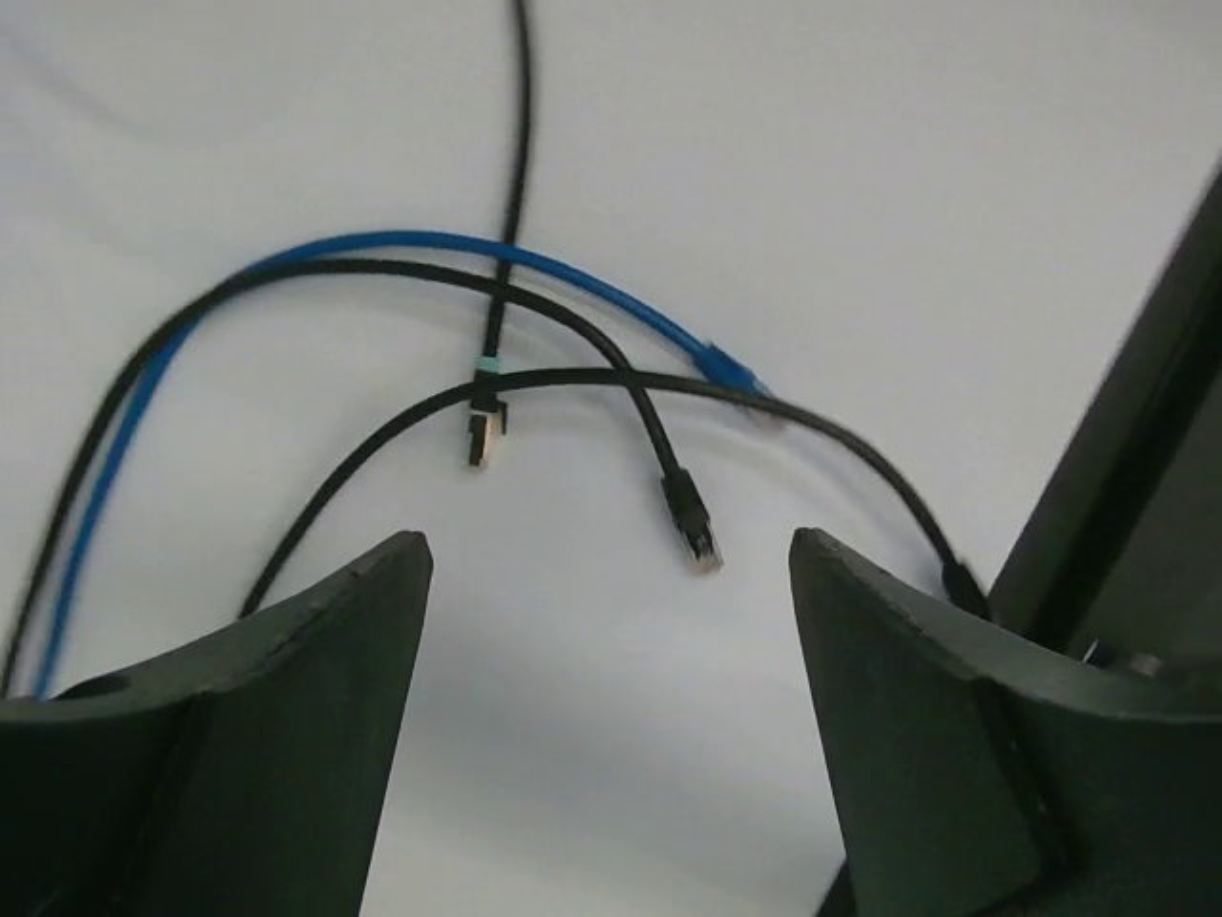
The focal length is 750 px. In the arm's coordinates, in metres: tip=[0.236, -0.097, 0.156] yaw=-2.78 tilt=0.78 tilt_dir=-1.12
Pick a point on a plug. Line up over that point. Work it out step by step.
Plug: pixel (684, 505)
Where the gripper would land: (646, 471)
Offset right in the picture ≈ 0.016 m
Offset up in the picture ≈ -0.011 m
Picture right, in the arm's axes = (cos(yaw), sin(yaw)) = (cos(-2.78), sin(-2.78)) = (-0.935, -0.354)
Picture up, in the arm's axes = (-sin(yaw), cos(yaw)) = (0.354, -0.935)
Move = offset right · picture right + offset up · picture up = 0.016 · (-0.935, -0.354) + (-0.011) · (0.354, -0.935) = (-0.019, 0.005) m
Target = tip + move = (0.236, -0.097) + (-0.019, 0.005) = (0.217, -0.092) m
Distance to move = √((-0.019)² + 0.005²) = 0.01965 m
Already lined up (within 0.02 m)? 0.01965 < 0.02, so yes
